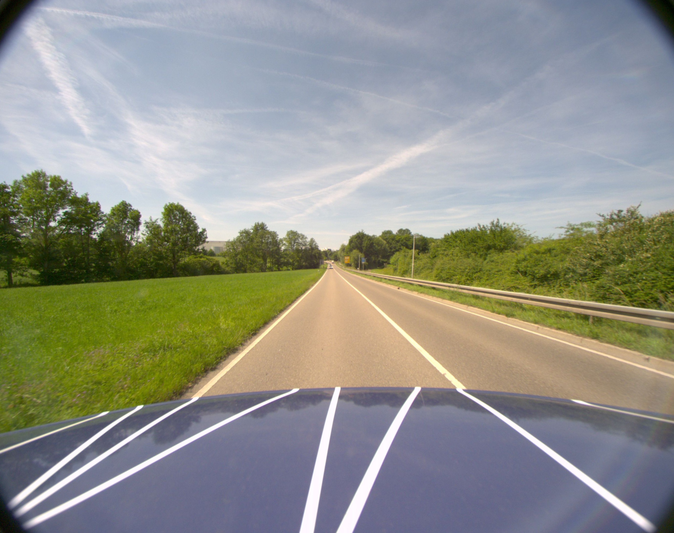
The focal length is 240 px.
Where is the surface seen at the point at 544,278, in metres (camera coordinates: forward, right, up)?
(10.90, 9.49, -0.42)

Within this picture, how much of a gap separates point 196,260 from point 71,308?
5520 cm

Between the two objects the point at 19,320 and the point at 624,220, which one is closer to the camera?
the point at 19,320

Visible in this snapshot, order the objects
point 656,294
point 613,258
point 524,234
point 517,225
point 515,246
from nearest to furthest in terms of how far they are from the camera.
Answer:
1. point 656,294
2. point 613,258
3. point 515,246
4. point 524,234
5. point 517,225

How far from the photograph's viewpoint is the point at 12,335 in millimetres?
5899

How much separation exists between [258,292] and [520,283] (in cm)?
1543

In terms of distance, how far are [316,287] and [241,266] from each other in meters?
62.3

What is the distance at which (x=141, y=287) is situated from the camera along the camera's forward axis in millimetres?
23396

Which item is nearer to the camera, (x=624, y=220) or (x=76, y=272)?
(x=624, y=220)

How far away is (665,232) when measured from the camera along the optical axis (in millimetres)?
7211

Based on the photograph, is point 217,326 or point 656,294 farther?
point 656,294

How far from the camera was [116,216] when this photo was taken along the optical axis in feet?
158

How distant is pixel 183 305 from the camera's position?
10.7m

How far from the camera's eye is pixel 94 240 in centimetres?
4312

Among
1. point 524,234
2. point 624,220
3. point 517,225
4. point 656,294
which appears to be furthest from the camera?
point 517,225

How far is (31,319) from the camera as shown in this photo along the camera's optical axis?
8.68m

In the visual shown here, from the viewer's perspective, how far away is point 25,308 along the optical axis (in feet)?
38.1

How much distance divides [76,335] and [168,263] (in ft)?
185

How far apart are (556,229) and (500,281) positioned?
5229 millimetres

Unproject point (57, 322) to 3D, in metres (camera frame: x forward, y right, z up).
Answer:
(7.69, -9.11, -1.72)

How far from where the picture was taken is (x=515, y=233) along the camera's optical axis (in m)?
23.1

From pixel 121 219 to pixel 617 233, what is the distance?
211ft

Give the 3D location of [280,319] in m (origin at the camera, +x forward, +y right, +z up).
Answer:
(7.76, -1.91, -1.64)
